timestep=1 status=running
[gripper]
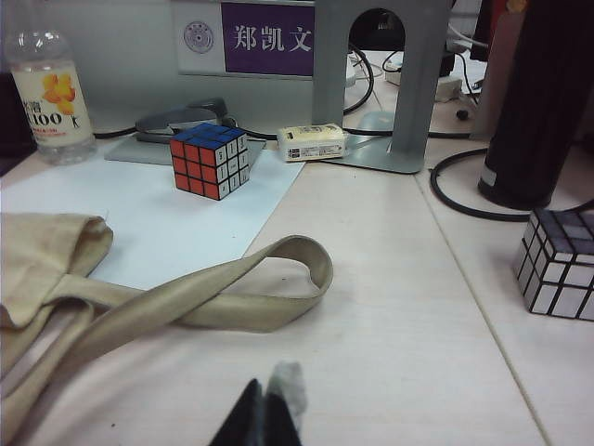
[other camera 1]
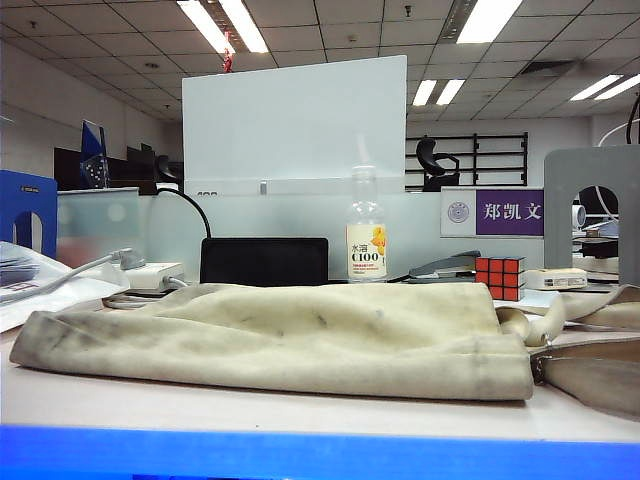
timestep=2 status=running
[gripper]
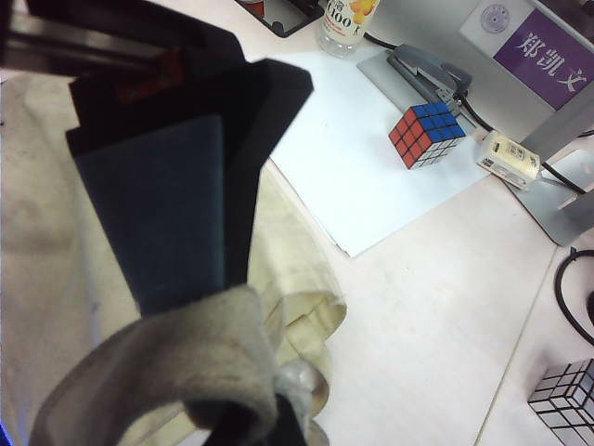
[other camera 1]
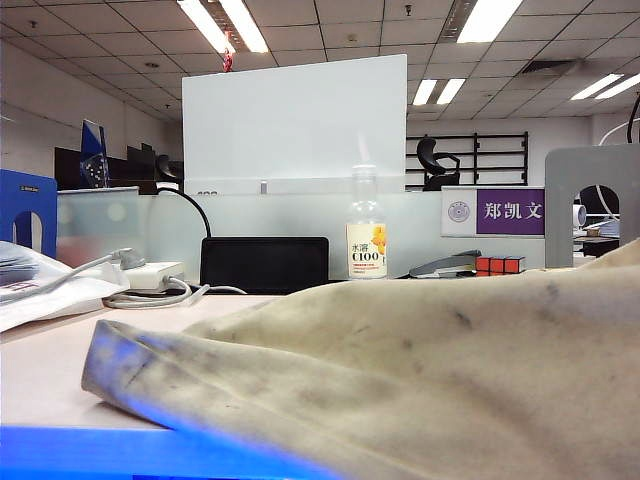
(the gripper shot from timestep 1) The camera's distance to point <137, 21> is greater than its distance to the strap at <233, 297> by 230 millimeters.
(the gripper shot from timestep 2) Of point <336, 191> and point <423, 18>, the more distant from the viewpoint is point <423, 18>.
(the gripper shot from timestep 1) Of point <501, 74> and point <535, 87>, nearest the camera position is point <535, 87>.
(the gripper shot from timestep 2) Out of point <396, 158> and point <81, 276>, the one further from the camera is point <396, 158>.
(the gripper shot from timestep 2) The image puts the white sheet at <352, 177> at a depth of 521 millimeters.
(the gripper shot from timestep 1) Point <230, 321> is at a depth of 285 millimeters.
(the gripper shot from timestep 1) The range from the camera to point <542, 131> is 400 millimeters.
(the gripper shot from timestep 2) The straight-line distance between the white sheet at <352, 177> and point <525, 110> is 282 millimeters.
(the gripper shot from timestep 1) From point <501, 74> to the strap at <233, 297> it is 471 millimeters.
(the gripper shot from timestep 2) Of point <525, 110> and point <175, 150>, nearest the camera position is point <175, 150>.
